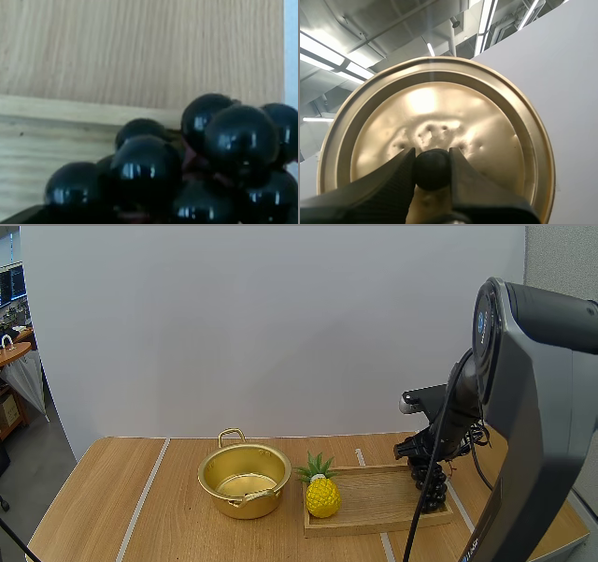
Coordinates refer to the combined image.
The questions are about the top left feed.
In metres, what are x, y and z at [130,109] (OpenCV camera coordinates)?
(-0.007, -0.001, 0.166)

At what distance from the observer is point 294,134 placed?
0.120 m

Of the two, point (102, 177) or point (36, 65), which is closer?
point (102, 177)

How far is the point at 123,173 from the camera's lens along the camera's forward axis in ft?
0.380

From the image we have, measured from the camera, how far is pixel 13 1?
204 millimetres

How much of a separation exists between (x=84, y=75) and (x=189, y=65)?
0.158 feet

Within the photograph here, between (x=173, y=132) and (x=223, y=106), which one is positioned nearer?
(x=223, y=106)

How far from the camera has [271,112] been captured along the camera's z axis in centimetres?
12.4

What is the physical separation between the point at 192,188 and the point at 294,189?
29 mm

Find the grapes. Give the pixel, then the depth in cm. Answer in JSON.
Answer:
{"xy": [183, 198], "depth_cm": 11.0}

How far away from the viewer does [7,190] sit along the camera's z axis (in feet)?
0.573

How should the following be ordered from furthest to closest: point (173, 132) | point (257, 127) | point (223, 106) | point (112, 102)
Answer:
point (112, 102)
point (173, 132)
point (223, 106)
point (257, 127)

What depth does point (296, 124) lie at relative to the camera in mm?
121

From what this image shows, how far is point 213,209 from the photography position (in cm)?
10.8

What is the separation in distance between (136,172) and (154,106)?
0.254 feet

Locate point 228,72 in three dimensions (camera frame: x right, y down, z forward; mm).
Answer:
(38, -19, 192)

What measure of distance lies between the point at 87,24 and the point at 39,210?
110mm

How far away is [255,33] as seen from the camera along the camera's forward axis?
0.196m
